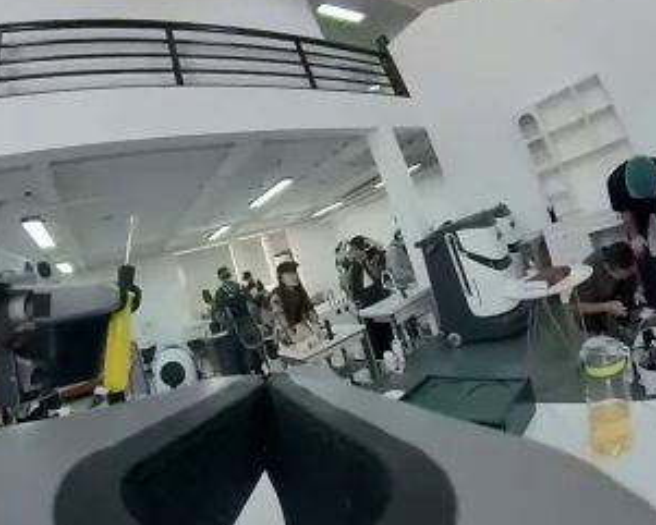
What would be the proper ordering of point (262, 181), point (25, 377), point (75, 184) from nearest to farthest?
point (25, 377) < point (75, 184) < point (262, 181)

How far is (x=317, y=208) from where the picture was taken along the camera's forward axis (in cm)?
607.9

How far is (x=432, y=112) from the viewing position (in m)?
3.790

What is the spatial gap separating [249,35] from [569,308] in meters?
4.026

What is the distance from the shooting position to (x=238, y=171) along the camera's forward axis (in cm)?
382.6

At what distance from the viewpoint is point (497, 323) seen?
8.656ft

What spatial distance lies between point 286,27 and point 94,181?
2.834 metres

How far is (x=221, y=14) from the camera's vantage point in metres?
2.793

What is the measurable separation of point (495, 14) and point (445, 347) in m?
3.413

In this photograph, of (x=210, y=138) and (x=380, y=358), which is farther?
(x=380, y=358)

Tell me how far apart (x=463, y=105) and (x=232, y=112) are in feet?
8.602

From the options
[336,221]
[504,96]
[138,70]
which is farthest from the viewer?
[336,221]

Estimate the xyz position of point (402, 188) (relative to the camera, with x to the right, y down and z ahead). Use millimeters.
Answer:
(799, -769, 3452)

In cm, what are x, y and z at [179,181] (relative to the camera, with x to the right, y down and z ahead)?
(-171.9, -92.4, 349.7)

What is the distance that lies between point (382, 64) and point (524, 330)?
3.634 m

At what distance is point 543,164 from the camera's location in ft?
9.722

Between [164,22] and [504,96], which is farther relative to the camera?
[504,96]

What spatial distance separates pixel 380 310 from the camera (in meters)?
3.300

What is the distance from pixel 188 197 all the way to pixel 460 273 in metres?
3.398

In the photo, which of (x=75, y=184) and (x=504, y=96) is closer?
(x=75, y=184)

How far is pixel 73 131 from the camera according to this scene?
167.8 centimetres

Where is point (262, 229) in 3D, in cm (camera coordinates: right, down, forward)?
(-120.6, -59.6, 600.9)

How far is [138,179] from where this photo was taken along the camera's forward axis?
3.020 m
